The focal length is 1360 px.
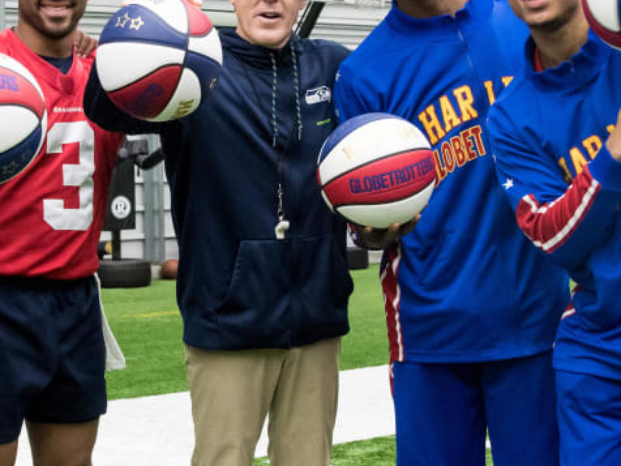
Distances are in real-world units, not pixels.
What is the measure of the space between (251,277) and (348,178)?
45cm

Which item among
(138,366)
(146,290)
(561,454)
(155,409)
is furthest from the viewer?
(146,290)

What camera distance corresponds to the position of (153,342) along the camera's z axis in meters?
10.3

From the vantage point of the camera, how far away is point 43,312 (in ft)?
12.6

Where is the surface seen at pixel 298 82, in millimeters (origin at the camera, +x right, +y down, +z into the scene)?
(-36, -431, 3907)

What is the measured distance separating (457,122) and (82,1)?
116 centimetres

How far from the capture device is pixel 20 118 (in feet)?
11.4

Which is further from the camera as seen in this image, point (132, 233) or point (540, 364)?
point (132, 233)

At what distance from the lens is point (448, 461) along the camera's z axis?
3655mm

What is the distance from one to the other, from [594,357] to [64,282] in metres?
1.51

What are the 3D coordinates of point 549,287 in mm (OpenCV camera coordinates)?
(625, 142, 3635)

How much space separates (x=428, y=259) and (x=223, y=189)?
0.60 metres

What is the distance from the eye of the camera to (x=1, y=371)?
378 centimetres

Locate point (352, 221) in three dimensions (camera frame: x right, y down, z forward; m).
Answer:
(0.11, -0.03, 3.59)

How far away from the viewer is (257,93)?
3.83m

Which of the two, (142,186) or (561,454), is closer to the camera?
(561,454)

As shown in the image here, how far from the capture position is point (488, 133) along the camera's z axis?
11.5 ft

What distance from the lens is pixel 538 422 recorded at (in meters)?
3.60

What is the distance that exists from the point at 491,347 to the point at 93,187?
4.09 ft

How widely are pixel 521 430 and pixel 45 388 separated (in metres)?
1.33

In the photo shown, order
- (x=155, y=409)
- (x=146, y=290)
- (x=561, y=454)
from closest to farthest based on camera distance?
(x=561, y=454)
(x=155, y=409)
(x=146, y=290)

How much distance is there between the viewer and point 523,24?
154 inches
